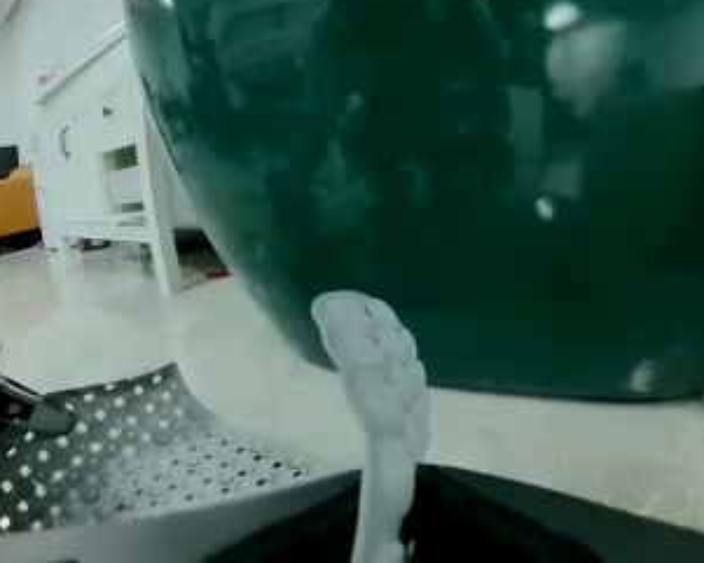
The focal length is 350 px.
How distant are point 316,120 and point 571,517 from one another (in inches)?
15.85

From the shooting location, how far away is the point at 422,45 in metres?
0.304

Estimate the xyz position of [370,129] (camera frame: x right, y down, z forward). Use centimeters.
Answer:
(1.7, -16.2, 36.0)

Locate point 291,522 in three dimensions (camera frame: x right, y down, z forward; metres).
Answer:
(-0.015, 0.053, 0.069)

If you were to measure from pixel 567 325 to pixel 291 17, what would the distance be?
1.542 feet

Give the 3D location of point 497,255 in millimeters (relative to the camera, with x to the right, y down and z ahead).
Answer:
(160, -29, 368)

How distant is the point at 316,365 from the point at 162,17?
556 mm

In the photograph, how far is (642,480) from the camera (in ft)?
0.902

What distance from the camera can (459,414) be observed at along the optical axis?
0.433m

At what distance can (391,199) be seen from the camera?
38.7 centimetres

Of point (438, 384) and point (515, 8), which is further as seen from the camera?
point (438, 384)

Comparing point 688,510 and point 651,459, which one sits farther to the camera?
point 651,459

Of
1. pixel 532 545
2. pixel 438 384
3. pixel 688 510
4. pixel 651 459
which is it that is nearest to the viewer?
pixel 532 545

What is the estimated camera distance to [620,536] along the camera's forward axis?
49mm

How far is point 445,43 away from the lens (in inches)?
11.61

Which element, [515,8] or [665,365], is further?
[665,365]

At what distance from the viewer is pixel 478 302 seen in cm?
40.1

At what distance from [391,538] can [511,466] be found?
12.60 inches

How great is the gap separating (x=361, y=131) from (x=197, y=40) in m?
0.245

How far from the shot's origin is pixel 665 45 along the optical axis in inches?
8.47

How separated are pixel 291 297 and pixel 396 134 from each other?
27.7cm

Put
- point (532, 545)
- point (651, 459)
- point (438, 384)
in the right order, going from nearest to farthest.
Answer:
point (532, 545), point (651, 459), point (438, 384)

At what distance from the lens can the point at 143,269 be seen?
4.407ft
